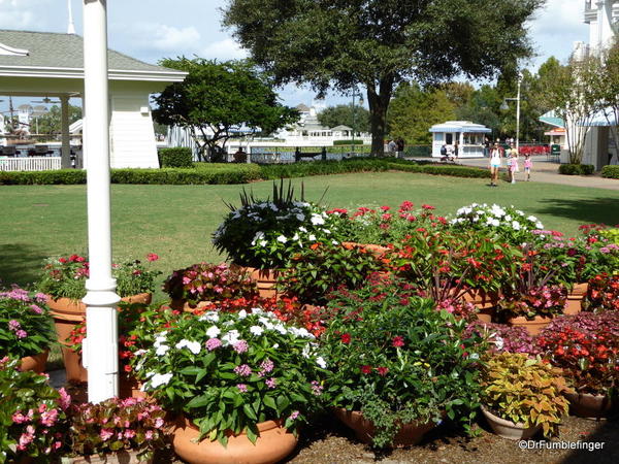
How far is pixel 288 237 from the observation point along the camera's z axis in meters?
5.94

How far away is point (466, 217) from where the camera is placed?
7.09 metres

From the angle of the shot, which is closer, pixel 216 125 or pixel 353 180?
pixel 353 180

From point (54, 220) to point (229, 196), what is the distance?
6540 millimetres

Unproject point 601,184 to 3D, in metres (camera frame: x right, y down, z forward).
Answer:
(11.42, -1.87, 26.25)

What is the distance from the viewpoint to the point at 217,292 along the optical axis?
520 cm

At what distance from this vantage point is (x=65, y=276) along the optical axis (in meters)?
4.87

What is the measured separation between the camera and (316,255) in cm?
571

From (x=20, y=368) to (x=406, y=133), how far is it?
69361mm

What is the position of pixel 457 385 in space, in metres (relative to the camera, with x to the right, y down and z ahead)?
(0.86, 0.89, 3.91)

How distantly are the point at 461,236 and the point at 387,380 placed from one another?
102 inches

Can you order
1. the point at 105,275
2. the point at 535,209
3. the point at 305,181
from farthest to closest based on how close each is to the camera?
the point at 305,181, the point at 535,209, the point at 105,275

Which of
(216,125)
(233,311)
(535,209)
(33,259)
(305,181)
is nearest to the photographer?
(233,311)

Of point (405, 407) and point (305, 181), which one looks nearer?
point (405, 407)

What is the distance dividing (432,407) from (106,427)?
1766mm

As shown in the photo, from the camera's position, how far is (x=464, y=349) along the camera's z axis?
413 centimetres

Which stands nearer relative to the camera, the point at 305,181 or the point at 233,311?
the point at 233,311

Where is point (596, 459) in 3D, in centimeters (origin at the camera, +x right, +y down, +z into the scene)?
(168, 133, 394)

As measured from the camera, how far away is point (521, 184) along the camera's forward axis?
2558 centimetres

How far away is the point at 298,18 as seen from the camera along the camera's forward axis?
100 feet

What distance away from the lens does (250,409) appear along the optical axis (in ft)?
11.5

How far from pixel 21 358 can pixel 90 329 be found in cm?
75

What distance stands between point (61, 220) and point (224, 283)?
9655 mm
